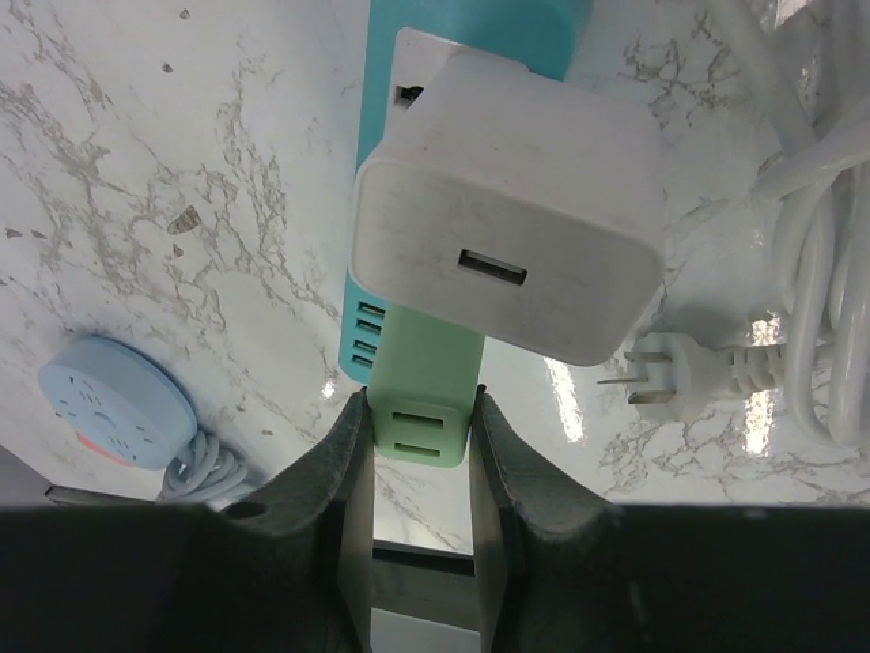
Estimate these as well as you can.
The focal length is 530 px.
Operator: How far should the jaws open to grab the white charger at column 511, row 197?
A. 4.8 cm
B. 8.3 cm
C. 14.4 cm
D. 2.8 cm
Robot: A.
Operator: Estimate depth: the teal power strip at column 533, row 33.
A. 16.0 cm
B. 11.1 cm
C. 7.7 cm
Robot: B.
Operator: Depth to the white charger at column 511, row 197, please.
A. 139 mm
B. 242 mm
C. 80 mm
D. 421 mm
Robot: C.
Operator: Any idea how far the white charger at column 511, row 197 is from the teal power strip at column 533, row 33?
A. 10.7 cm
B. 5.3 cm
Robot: B.
